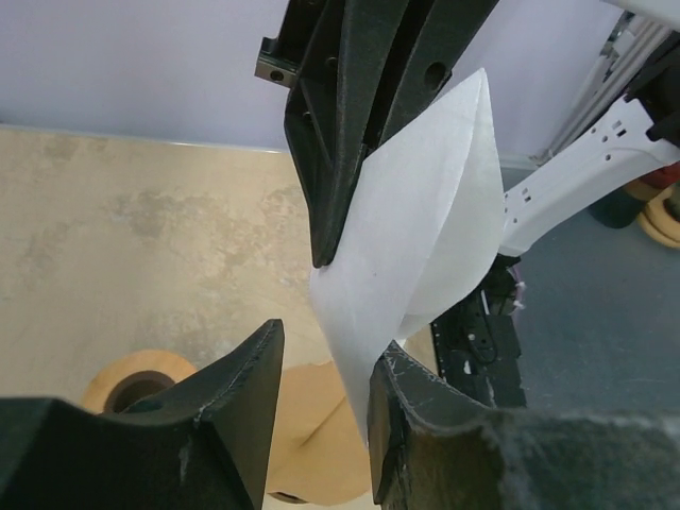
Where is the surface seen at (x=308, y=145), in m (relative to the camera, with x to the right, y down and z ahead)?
(-0.016, -0.050, 0.184)

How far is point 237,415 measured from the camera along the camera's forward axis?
81 millimetres

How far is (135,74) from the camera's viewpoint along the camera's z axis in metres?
0.61

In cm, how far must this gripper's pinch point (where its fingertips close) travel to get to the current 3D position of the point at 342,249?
3.0

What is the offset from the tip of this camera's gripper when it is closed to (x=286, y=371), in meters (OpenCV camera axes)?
(-0.035, 0.058, 0.157)

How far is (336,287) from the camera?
0.508 feet

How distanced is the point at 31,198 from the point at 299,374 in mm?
523

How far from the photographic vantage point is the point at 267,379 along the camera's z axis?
114 mm

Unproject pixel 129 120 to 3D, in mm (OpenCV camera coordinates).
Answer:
(-357, -228, 676)

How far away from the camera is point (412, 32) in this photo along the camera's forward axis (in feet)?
0.46

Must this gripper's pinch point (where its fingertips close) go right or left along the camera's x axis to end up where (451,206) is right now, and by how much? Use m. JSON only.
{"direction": "right", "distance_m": 0.034}

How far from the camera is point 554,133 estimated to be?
30.51 inches

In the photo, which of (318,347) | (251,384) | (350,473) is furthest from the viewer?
(318,347)

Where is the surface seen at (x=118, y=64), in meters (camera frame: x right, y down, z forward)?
(-0.332, -0.284, 0.598)

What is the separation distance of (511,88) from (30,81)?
2.477 feet

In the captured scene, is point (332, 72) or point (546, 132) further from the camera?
point (546, 132)

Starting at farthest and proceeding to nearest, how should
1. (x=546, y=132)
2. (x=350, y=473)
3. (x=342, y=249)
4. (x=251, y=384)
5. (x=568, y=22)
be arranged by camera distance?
(x=546, y=132) > (x=568, y=22) > (x=350, y=473) > (x=342, y=249) > (x=251, y=384)

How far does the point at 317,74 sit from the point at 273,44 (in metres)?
0.03

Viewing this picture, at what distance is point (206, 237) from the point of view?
599mm

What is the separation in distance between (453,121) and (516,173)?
760 mm

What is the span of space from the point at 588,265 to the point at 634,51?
336 millimetres

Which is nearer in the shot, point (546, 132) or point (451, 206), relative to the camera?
point (451, 206)

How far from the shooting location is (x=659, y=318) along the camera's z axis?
670 mm

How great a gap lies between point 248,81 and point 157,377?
468mm

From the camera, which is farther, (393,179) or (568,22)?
(568,22)

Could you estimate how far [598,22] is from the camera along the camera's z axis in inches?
23.92

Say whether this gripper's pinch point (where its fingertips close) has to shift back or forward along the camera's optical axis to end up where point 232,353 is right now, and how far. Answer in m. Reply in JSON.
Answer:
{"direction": "back", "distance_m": 0.042}
